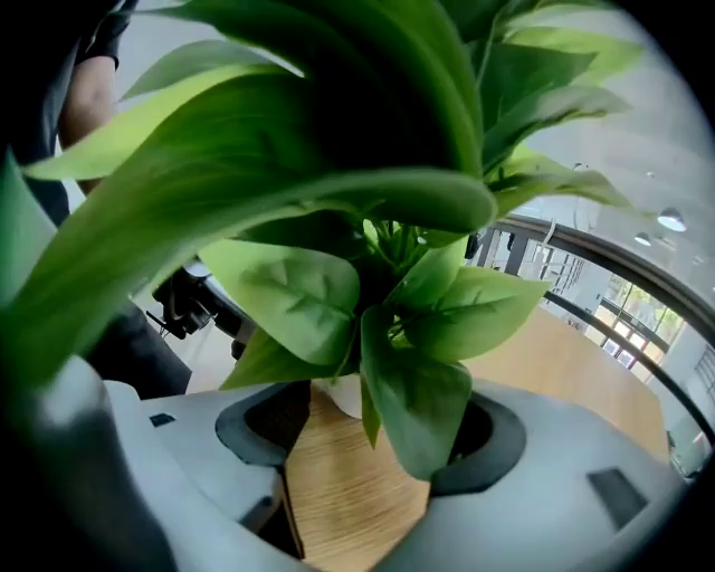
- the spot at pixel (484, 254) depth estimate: 26.2 inches.
